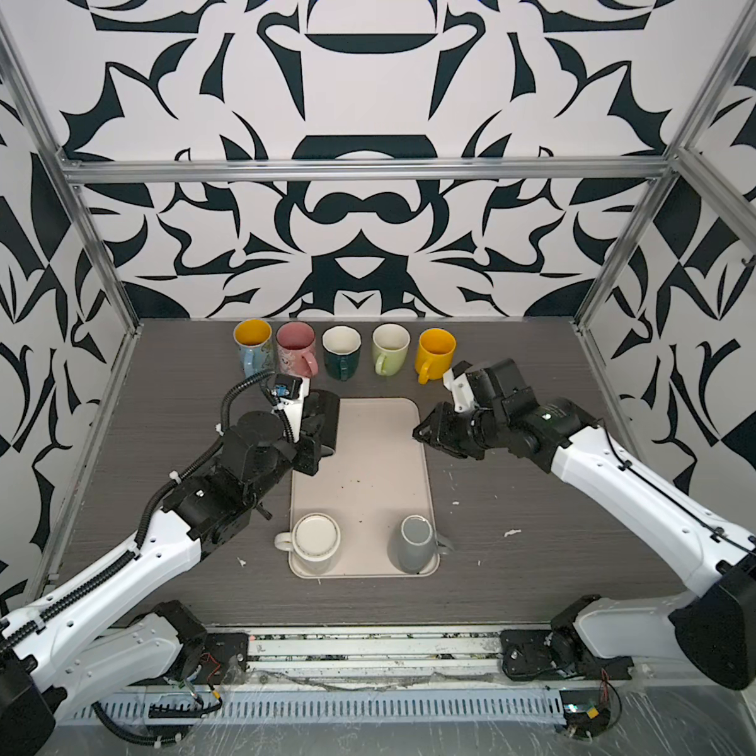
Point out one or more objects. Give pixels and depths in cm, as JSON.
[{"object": "grey mug", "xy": [419, 542], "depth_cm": 77.6}, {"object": "dark green mug", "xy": [341, 345], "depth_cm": 108.9}, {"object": "aluminium frame", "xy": [78, 171], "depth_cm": 95.3}]
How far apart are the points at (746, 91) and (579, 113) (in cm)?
24.9
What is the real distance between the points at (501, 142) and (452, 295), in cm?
38.5
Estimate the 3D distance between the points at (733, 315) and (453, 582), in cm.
66.4
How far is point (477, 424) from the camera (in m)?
0.67
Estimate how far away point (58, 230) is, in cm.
99.4
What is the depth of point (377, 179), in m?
0.98
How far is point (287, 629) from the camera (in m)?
0.80
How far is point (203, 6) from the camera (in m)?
0.76
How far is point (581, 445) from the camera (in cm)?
53.2
